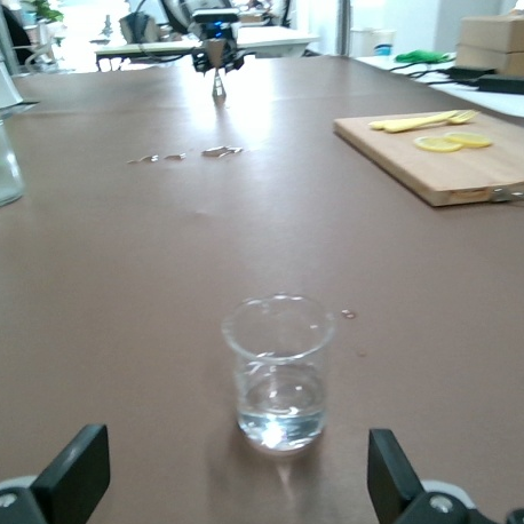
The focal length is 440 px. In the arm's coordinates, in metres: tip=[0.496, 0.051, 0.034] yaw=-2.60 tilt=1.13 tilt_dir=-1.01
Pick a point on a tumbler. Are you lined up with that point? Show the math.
Tumbler: at (278, 373)
Where the gripper would land if it went straight down: (252, 505)
Gap right in the image ≈ 0.013 m
Gap up in the image ≈ 0.041 m
Image right, in the arm's axes = (cos(yaw), sin(yaw)) = (cos(-2.60), sin(-2.60)) = (-0.857, -0.516)
Image up, in the arm's axes = (-sin(yaw), cos(yaw)) = (0.516, -0.857)
Move = gap right × image right + gap up × image up = 0.013 × (-0.857, -0.516) + 0.041 × (0.516, -0.857) = (0.010, -0.042) m
Goal = tip + move = (0.496, 0.051) + (0.010, -0.042) = (0.506, 0.009) m
Length of the move = √(0.010² + (-0.042)²) = 0.043 m
Lined up (within 0.02 m)? 0.043 ≥ 0.02, so no
